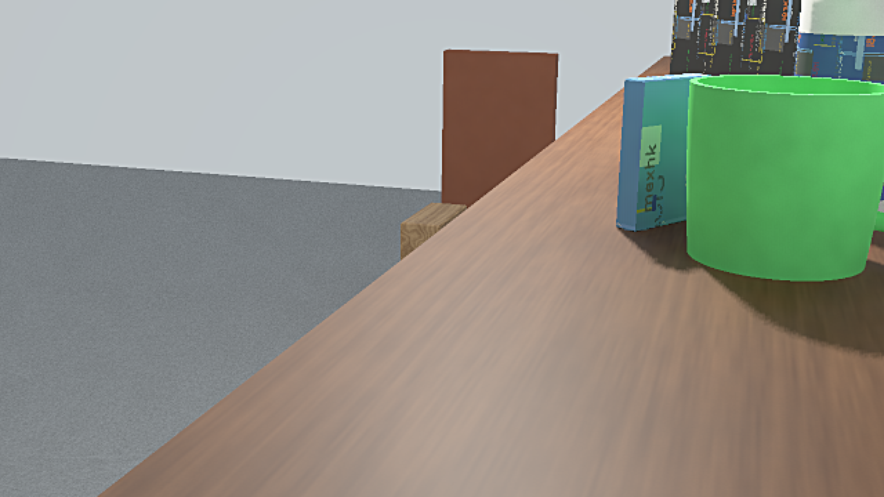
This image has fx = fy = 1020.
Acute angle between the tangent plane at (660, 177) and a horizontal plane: 90°
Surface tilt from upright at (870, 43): 0°
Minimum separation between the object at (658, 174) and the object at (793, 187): 2.8 cm
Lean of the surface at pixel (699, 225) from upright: 5°
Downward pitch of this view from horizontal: 15°
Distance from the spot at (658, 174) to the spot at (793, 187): 11.4 cm
